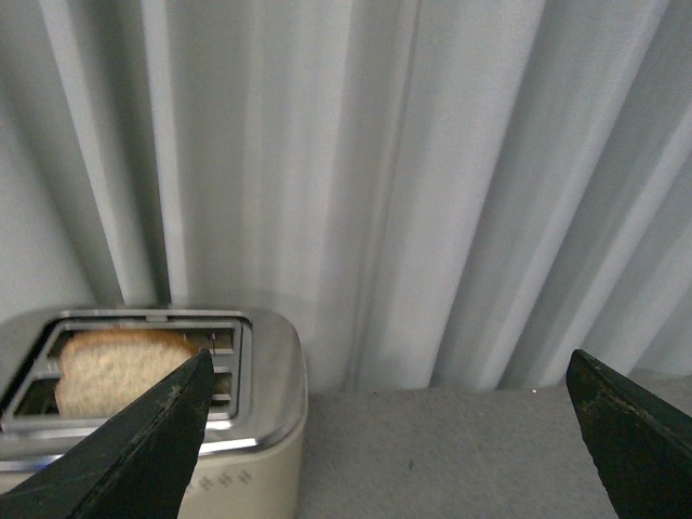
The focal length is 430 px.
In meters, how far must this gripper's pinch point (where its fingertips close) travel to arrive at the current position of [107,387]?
0.289

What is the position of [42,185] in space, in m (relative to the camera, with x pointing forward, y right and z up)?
(0.382, -0.272, 0.071)

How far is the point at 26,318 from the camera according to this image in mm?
361

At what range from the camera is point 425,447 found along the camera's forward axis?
20.63 inches

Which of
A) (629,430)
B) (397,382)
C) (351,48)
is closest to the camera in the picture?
(629,430)

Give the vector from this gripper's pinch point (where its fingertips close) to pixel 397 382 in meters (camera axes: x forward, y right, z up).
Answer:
(0.508, 0.064, -0.143)

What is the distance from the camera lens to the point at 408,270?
1.690ft

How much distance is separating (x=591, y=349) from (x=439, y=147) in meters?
0.432

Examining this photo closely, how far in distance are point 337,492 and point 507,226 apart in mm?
357

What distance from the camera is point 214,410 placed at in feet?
1.015

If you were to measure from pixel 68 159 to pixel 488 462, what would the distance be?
556 millimetres

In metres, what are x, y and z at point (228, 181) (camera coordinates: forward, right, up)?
(0.431, -0.118, 0.084)

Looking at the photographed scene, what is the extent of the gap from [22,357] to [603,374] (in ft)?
1.276

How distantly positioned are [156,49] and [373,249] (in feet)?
0.982

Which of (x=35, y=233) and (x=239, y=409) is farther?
(x=35, y=233)

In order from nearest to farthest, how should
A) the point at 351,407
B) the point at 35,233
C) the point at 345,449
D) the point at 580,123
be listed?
the point at 35,233 → the point at 580,123 → the point at 345,449 → the point at 351,407

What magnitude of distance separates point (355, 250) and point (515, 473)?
0.326 metres

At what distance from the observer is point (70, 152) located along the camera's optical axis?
0.389 meters

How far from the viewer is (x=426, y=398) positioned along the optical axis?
0.592 metres

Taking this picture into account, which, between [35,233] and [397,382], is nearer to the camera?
[35,233]

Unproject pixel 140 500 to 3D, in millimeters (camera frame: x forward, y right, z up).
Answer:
(71, -34, -39)

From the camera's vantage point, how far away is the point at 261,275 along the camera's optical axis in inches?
19.85

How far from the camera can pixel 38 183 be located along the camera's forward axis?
376 mm

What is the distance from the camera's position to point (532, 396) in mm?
620

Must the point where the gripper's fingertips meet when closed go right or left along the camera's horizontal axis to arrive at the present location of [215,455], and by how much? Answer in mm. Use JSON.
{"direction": "left", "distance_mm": 98}

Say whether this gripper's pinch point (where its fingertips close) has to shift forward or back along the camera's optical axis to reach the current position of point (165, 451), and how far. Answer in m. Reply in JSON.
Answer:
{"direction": "back", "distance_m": 0.022}

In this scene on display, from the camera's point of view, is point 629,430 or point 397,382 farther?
point 397,382
